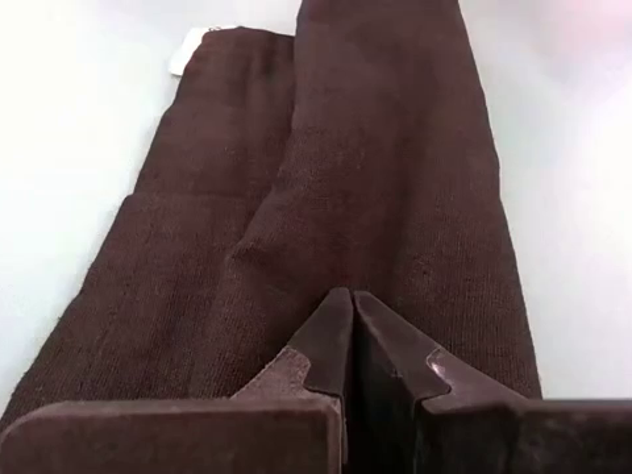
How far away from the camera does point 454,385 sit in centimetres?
6.2

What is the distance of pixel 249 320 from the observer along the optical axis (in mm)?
117

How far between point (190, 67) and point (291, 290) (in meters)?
0.115

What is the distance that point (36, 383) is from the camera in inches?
4.41

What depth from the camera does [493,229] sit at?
0.424 ft

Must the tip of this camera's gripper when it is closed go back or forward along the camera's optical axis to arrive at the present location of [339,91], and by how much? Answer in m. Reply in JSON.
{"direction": "forward", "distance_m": 0.049}

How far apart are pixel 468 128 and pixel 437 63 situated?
1.39 inches

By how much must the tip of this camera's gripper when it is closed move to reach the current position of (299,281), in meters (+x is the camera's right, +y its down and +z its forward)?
(-0.014, -0.007, 0.012)

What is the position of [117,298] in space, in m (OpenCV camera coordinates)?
(-0.059, 0.018, 0.126)

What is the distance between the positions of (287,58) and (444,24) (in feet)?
0.225

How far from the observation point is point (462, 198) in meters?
0.136

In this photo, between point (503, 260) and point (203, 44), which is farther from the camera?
point (203, 44)

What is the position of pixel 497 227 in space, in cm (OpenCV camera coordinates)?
(5.5, -0.3, 13.0)

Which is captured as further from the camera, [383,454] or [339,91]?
[339,91]

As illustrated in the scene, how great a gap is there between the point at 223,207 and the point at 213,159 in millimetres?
22

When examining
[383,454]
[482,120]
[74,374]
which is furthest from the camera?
[482,120]

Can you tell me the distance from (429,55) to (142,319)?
0.477 feet

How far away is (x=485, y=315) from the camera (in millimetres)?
115

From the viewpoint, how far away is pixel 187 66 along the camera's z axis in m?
0.179

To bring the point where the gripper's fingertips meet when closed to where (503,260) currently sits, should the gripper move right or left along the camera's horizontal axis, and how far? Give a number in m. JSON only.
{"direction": "right", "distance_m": 0.046}

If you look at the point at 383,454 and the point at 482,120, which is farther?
the point at 482,120

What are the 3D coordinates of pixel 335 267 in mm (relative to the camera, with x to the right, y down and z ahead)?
(5, 9, 124)

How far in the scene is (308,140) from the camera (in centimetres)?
14.6

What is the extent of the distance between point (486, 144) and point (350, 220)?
59 mm

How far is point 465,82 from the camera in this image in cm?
16.6

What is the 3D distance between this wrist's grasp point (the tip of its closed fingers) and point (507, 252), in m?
0.052

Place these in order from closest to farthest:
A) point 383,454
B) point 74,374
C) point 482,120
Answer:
point 383,454, point 74,374, point 482,120
